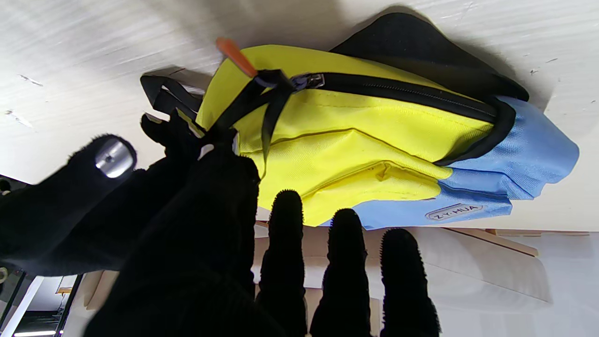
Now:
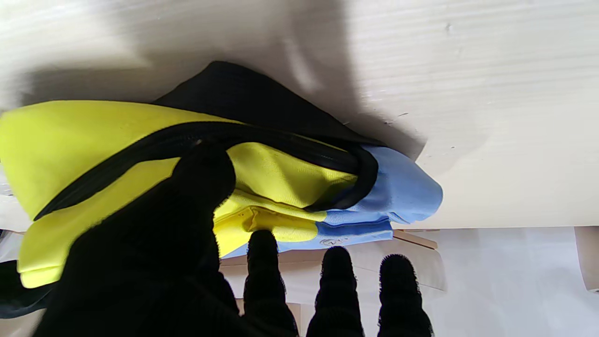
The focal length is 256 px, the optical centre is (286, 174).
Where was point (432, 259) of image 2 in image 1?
[532, 266]
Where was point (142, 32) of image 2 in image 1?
out of view
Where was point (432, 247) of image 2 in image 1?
[532, 254]
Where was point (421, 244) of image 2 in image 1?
[518, 250]
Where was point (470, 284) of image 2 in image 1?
[582, 298]
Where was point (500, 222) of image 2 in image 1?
out of view
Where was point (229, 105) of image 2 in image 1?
[406, 47]
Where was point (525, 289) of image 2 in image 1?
out of view
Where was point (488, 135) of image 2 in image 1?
out of view
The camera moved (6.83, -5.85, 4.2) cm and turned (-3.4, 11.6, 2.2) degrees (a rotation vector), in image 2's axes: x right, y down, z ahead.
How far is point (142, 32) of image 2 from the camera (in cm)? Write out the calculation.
In image 1: out of view, so can't triangulate
Depth by eye: about 10.8 cm
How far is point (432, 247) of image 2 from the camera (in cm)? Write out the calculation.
In image 1: (532, 254)
Lens distortion: small
Corrected for the turn = (532, 254) rotated by (3.4, -11.6, -2.2) degrees = (447, 220)
Parallax in y = 220 - 247 = -27 px
Pixels from centre = 220 - 174 = 46 px
Depth = (focal length * move down - pixels from centre * move ahead) / parallax = (256 * (-5.85) - 46 * 4.2) / (-27) = (-1497.6 - 193.2) / (-27) = -1690.8 / (-27) = 62.6 cm
